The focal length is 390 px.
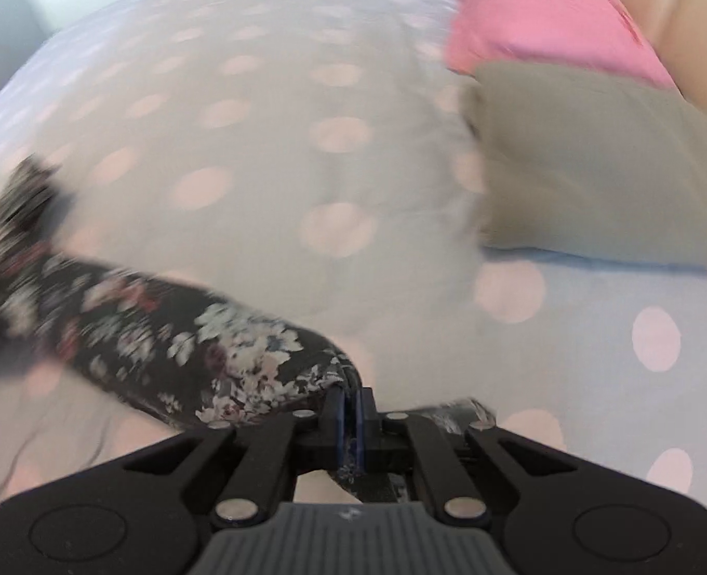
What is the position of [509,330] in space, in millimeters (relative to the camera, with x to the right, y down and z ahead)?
(138, 37, 326)

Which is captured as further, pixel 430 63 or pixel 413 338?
pixel 430 63

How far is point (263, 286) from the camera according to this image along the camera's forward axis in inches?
14.07

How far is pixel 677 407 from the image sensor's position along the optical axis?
27.5cm

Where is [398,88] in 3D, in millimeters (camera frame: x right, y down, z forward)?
(62, -280, 498)

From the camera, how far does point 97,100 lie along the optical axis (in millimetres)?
573

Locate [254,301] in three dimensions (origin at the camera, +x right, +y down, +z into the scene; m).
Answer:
(-0.090, 0.013, 0.351)

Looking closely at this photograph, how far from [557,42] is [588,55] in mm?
57

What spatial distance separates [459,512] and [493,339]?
0.29 metres

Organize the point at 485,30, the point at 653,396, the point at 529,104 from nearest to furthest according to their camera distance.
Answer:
the point at 653,396
the point at 529,104
the point at 485,30

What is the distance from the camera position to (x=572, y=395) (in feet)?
0.96

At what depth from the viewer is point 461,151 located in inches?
17.00

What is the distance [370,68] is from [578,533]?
61.0cm

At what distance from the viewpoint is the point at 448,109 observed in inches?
18.58

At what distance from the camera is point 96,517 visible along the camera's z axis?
0.05 meters

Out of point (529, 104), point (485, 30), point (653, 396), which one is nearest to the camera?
point (653, 396)

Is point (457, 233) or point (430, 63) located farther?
point (430, 63)

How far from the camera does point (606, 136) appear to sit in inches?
13.38

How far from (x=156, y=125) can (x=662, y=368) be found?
716mm

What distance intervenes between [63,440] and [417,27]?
81.5 centimetres

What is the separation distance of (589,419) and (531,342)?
89 millimetres

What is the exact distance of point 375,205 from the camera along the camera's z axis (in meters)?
0.40

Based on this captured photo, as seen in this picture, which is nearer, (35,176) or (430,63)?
(35,176)
